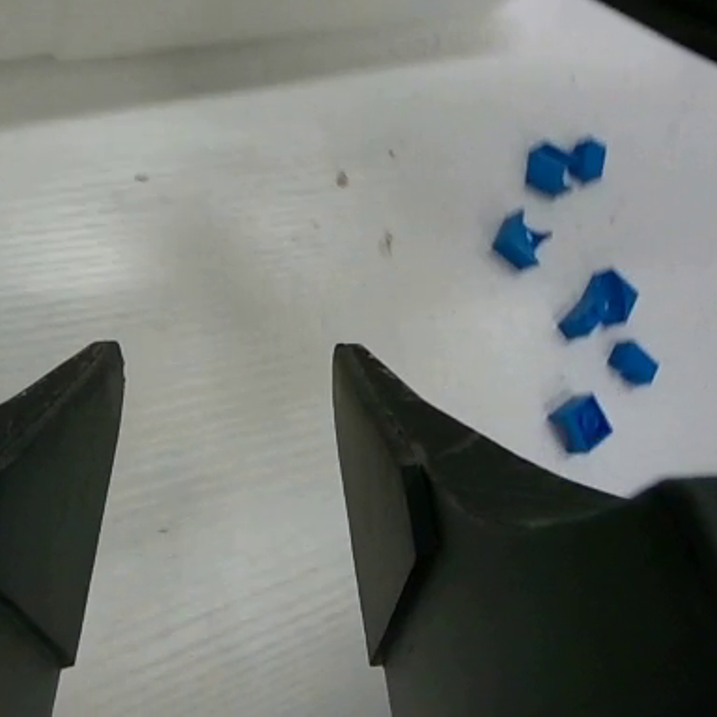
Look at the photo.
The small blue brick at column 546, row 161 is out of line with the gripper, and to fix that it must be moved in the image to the left.
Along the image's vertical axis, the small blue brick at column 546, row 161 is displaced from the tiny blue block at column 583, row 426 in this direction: up.
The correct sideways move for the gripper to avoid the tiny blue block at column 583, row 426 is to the left.
